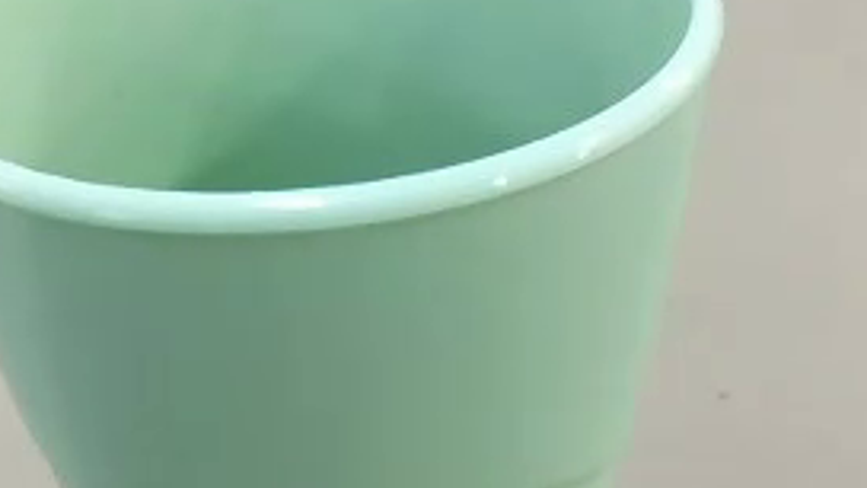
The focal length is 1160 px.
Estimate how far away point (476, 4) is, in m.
0.15
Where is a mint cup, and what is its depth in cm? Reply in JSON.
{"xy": [304, 145], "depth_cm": 16.7}
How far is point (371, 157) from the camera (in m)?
0.17
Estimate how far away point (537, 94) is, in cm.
14.8
